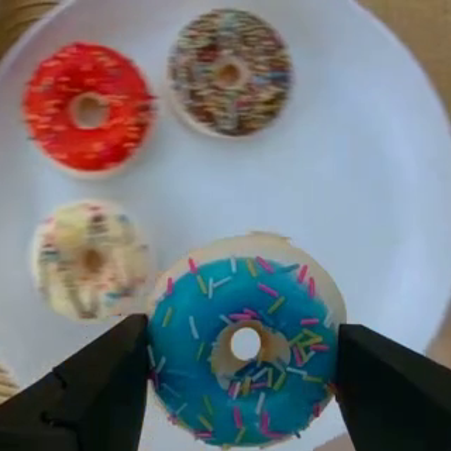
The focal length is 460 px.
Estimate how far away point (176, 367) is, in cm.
9.9
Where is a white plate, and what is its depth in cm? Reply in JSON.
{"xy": [385, 212], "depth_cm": 17.9}
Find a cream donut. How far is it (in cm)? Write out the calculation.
Location: (88, 261)
Edge pixels: (92, 202), (92, 319)
Size in the image = 319 - 202 = 117 px
Actual size: about 4.5 cm
Distance = focal length * actual size / size in the image = 460 * 4.5 / 117 = 17.7 cm
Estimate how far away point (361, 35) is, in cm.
17.1
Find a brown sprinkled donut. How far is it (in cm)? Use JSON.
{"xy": [229, 71], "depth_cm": 17.5}
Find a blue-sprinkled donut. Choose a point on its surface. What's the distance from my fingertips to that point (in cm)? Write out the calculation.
Where the fingertips would meet: at (246, 338), depth: about 11.0 cm
Blue-sprinkled donut: at (241, 305), depth: about 9.7 cm
Ahead = object depth - fingertip depth = 9.7 - 11.0 = -1.3 cm
Right of the fingertips: about -0.2 cm
Down from the fingertips: about -0.9 cm
Total distance = sqrt(ahead^2 + right^2 + down^2) = sqrt((-1.3)^2 + (-0.2)^2 + (-0.9)^2) = 1.6 cm
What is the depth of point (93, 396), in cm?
6.6
